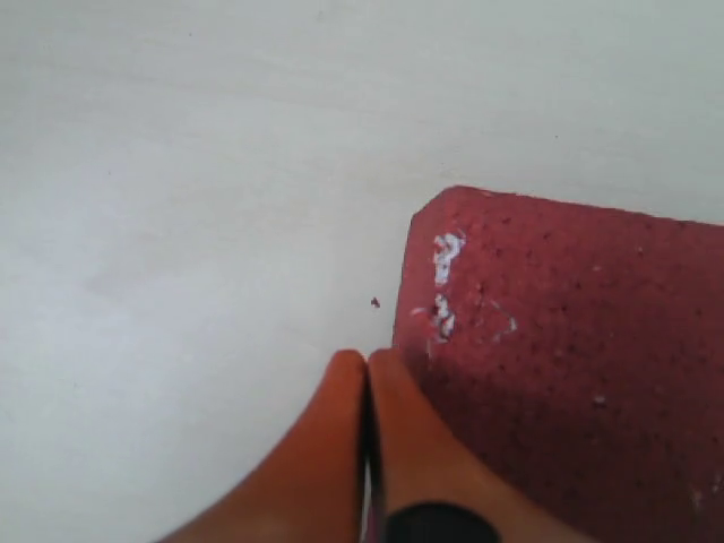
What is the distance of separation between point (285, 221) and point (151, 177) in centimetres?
4.3

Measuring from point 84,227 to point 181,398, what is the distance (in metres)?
0.059

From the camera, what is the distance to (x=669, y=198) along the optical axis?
0.188 m

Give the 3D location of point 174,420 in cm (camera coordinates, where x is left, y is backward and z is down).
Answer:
(5.5, -16.5, 5.1)

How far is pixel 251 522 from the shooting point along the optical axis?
2.42 inches

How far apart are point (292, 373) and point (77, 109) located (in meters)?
0.105

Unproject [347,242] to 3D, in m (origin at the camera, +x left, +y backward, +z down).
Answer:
(0.004, -0.176, -0.001)

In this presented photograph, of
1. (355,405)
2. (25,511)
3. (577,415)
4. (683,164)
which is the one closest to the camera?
(355,405)

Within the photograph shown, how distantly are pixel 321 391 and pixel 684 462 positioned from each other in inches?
3.39

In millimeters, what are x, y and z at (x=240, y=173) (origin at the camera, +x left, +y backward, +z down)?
(38, -176, -23)

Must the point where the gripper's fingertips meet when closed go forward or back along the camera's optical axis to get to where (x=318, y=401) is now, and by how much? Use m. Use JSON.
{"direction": "back", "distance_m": 0.027}

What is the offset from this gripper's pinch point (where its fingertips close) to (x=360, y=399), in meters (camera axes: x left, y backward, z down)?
(0.002, 0.026, -0.006)

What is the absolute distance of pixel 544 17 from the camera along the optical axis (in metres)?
0.192

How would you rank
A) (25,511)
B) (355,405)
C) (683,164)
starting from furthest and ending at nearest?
(683,164) → (25,511) → (355,405)

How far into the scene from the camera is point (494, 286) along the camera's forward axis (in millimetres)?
126

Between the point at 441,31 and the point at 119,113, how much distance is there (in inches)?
4.24

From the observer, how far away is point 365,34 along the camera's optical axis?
18.6 centimetres

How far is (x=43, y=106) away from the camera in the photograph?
6.81 inches

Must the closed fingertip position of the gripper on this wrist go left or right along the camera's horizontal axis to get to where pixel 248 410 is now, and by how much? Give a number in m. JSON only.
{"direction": "left", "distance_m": 0.035}

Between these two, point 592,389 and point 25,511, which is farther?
point 25,511

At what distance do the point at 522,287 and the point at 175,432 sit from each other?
109mm

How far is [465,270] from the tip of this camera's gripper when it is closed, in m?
0.035

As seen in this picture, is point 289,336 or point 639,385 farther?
point 289,336

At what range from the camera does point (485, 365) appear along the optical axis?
4.85 inches

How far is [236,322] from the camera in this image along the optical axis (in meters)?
0.170

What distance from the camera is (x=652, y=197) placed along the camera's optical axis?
7.39 inches
